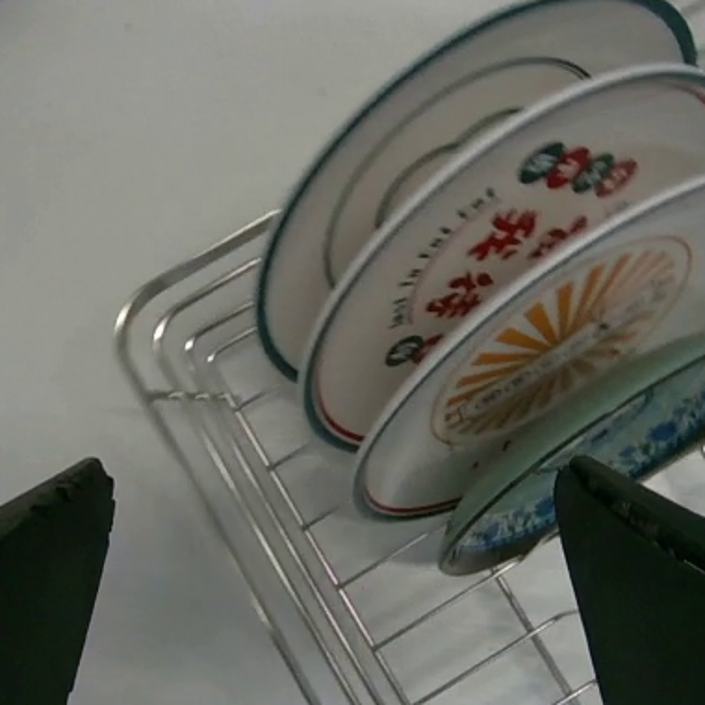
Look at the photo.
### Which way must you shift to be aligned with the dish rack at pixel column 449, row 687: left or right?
right

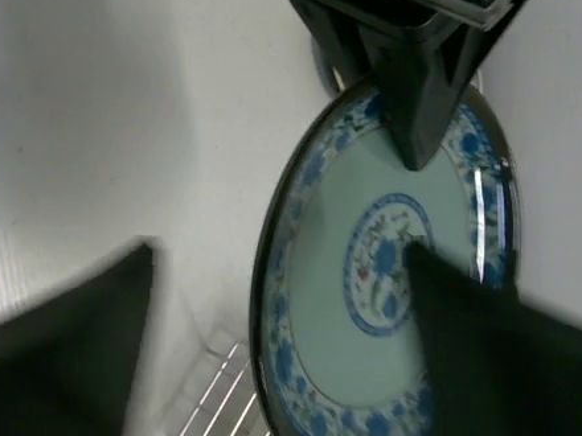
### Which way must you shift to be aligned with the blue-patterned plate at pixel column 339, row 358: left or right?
right

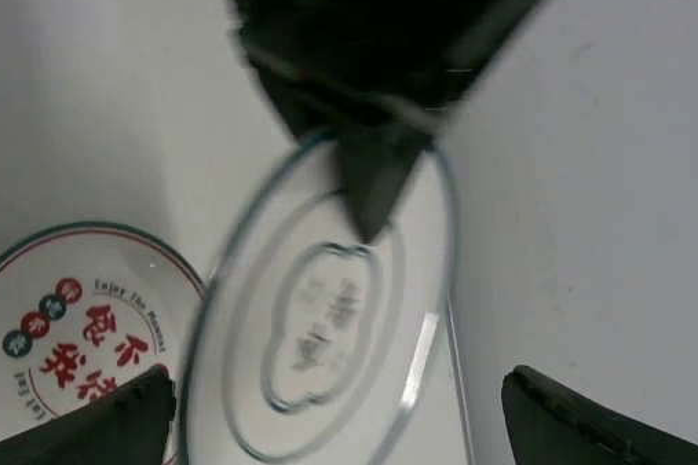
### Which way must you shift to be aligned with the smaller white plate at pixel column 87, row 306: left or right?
left

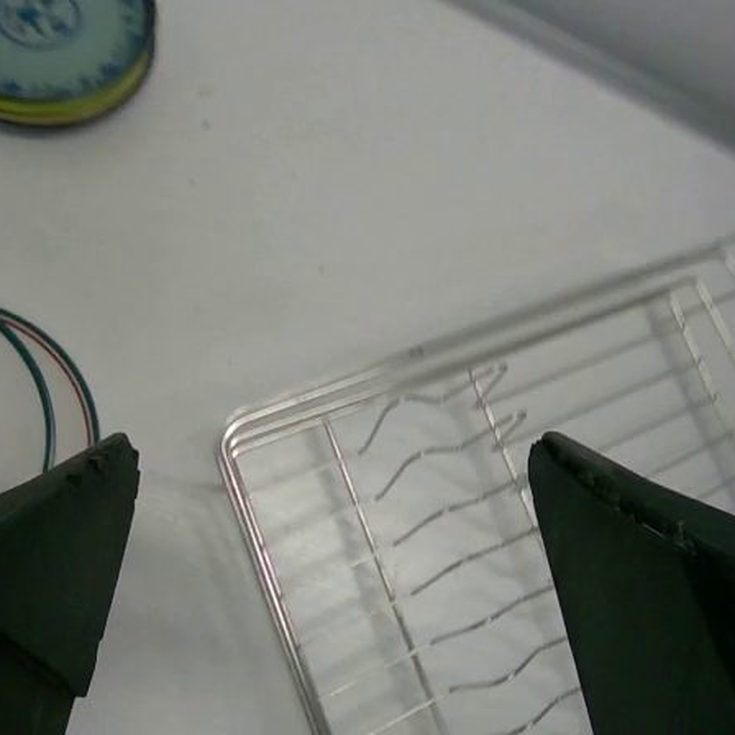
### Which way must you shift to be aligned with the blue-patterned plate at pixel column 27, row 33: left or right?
left

